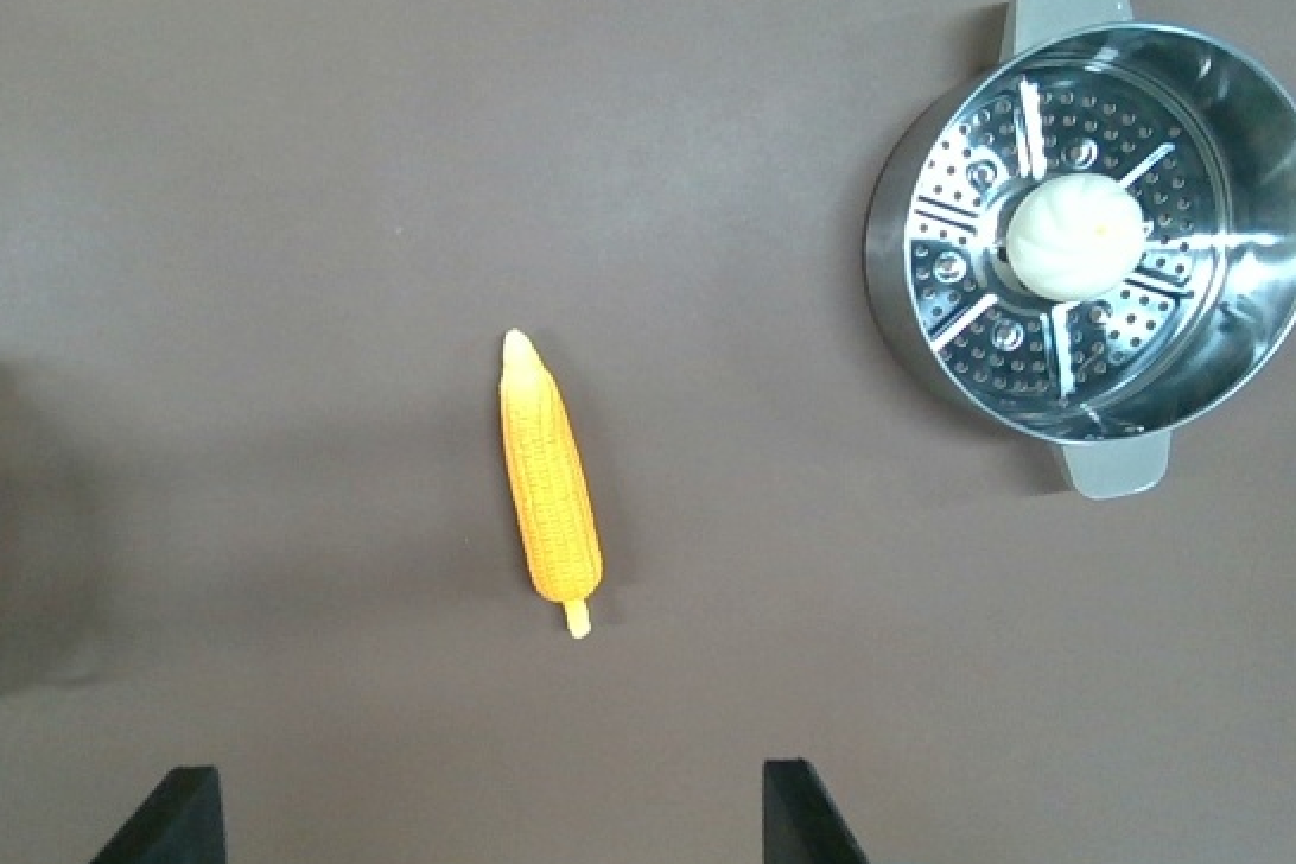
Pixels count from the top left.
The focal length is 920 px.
[request] Tell me the width of the yellow-orange corn cob in the real world. I need it in millimeters.
[reply] 46 mm
[request] The yellow-orange corn cob — depth? I need it in millimeters.
[reply] 575 mm
[request] How long is it, the yellow-orange corn cob? I need it in millimeters.
[reply] 208 mm
[request] How far does the camera sit from the perforated steel steamer pot? I need it in millimeters.
[reply] 575 mm
[request] Measure the straight-line distance from the yellow-orange corn cob located at x=554, y=492 to the perforated steel steamer pot located at x=1071, y=108. I need it in millimeters.
[reply] 407 mm
